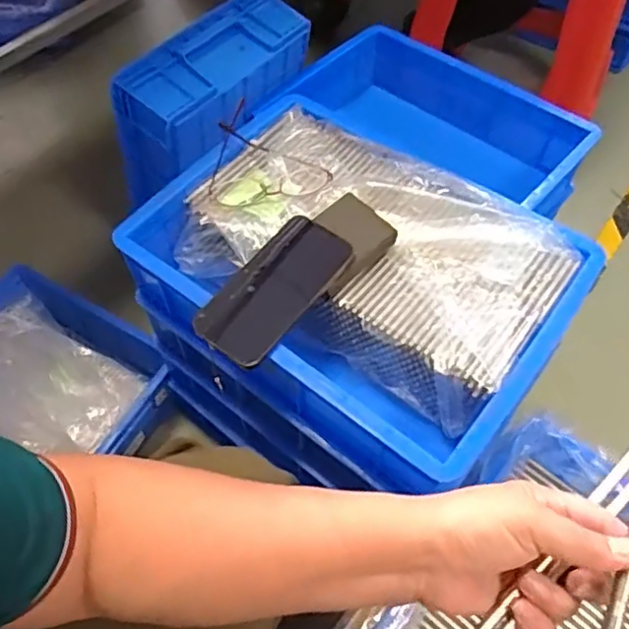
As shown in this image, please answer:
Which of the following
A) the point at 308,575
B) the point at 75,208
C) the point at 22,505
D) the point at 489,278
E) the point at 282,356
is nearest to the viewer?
the point at 22,505

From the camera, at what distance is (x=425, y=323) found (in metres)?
0.58

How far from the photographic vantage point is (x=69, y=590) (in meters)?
0.34

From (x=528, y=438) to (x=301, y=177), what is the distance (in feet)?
1.27

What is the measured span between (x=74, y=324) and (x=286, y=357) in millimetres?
492

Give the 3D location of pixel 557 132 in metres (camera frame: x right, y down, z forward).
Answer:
(0.353, -0.266, 0.901)

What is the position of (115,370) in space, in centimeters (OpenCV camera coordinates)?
(-28.4, 8.0, 85.1)

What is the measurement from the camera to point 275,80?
0.91 meters

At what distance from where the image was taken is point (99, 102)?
4.593 ft

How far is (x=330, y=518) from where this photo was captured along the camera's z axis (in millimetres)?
356

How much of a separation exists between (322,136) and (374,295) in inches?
8.74

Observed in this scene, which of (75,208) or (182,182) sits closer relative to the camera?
(182,182)

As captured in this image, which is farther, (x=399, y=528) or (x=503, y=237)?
(x=503, y=237)

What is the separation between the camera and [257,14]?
84.1 cm

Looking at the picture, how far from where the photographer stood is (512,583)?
1.223 feet

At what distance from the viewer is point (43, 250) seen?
4.059ft

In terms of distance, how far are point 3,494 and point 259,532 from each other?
5.56 inches

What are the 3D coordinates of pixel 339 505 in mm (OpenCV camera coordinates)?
(14, 111, 361)

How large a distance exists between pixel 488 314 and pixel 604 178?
0.80 metres

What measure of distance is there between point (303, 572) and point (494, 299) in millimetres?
341

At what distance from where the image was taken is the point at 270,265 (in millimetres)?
582

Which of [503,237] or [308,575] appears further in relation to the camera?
[503,237]

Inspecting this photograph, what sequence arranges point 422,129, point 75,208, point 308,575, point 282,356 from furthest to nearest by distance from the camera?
point 75,208
point 422,129
point 282,356
point 308,575
